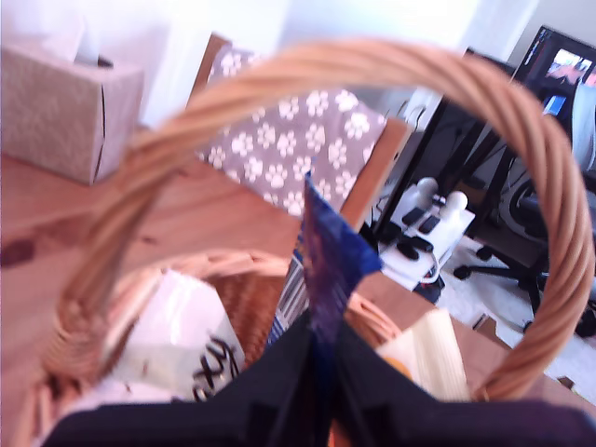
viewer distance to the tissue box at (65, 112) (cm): 43.9
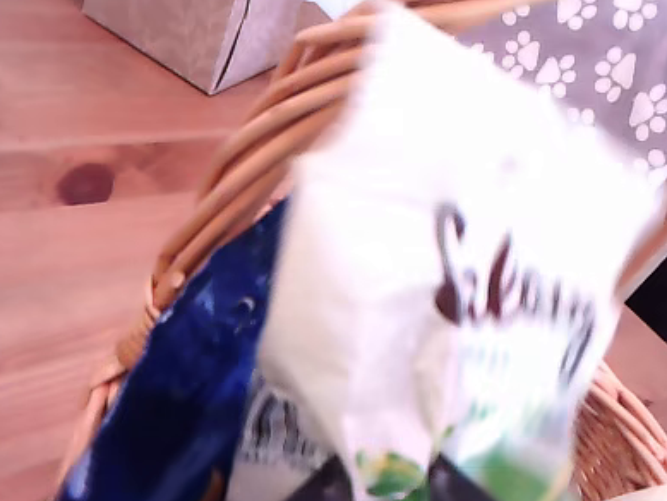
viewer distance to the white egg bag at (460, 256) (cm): 11.7
